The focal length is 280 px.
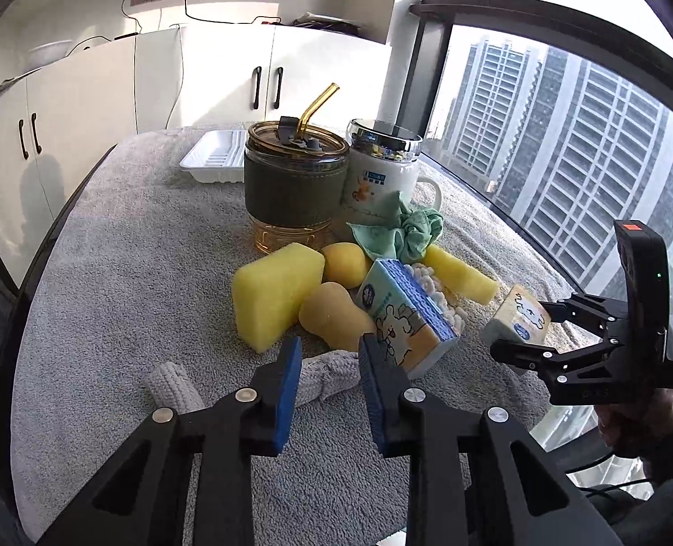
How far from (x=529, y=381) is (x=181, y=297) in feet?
1.026

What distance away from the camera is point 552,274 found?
33.7cm

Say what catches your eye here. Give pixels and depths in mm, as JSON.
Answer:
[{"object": "tan pear-shaped sponge", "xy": [331, 319], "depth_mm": 179}, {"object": "blue tissue pack", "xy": [405, 322], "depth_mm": 169}, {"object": "straw", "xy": [315, 108], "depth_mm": 195}, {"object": "grey knitted cloth", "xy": [173, 382], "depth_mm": 135}, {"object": "white tray", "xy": [216, 158], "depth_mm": 409}, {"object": "white lidded mug", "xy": [383, 173], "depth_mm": 236}]

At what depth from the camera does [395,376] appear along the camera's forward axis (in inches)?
3.48

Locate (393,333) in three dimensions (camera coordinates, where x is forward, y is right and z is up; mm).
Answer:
(178, 38, -40)

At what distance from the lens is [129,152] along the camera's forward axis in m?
0.413

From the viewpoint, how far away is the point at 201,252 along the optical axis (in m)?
0.245

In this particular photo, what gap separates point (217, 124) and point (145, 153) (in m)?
0.229

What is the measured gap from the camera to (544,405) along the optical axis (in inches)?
7.02

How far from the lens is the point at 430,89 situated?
75.2 cm

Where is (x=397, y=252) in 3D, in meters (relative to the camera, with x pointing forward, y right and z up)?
(0.236, 0.053, 0.018)

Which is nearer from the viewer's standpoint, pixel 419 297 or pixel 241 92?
pixel 419 297

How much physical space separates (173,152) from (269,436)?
531 mm

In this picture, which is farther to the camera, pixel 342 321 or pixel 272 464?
pixel 342 321

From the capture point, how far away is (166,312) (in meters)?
0.189

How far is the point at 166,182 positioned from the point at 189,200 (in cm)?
8.0

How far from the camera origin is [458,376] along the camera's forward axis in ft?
0.643

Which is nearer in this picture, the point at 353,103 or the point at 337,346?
the point at 337,346
